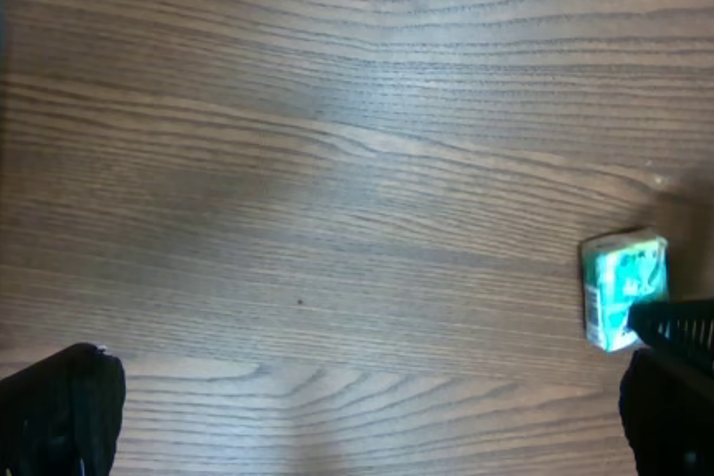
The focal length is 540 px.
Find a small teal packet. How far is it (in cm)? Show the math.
Position in the image: (623, 258)
Endpoints: (623, 233), (629, 345)
Apparent size = sqrt((629 - 623)**2 + (345 - 233)**2) = 112 px
Actual size ~ 7.9 cm
Depth = focal length * actual size / apparent size = 540 * 7.9 / 112 = 38.1 cm
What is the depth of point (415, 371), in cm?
36.9
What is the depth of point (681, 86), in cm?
36.0
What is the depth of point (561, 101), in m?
0.349
